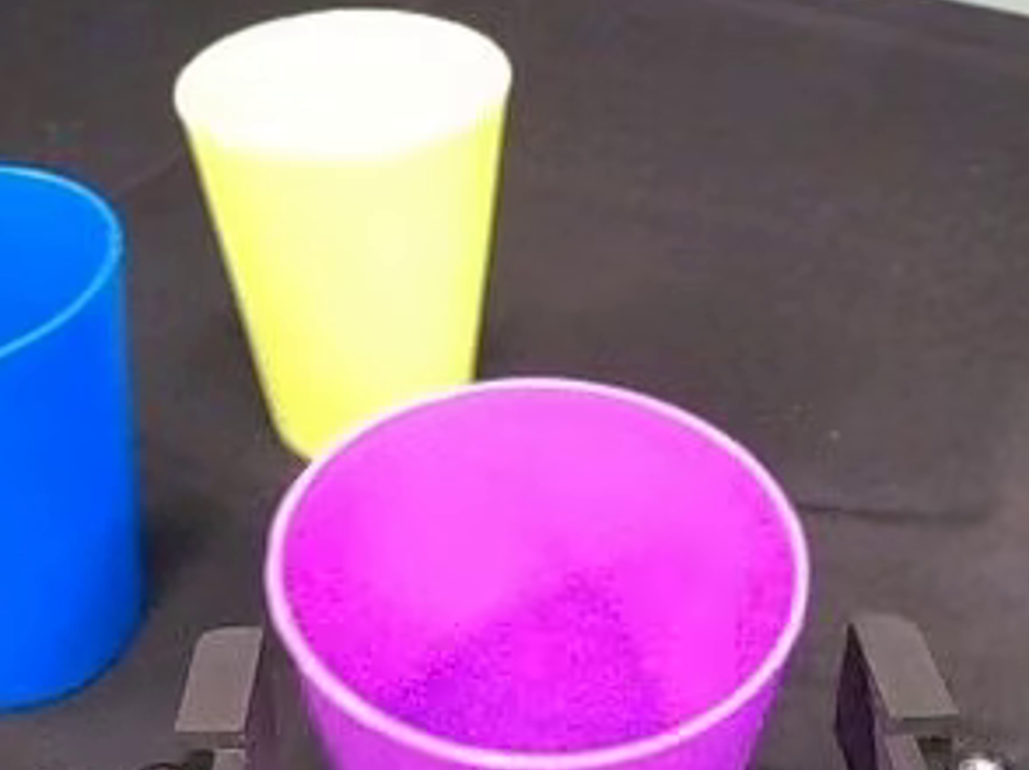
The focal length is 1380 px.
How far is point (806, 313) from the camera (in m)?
0.341
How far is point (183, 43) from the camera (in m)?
0.475
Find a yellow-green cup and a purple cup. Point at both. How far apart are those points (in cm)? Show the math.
Yellow-green cup: at (341, 257), depth: about 25.3 cm
Purple cup: at (537, 579), depth: about 20.8 cm
Gap in the image plane: about 6.2 cm
Depth gap = 25.3 - 20.8 = 4.5 cm
Straight-line distance = sqrt(gap in the image plane^2 + depth gap^2) = sqrt(6.2^2 + 4.5^2) = 7.7 cm
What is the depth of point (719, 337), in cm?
33.3
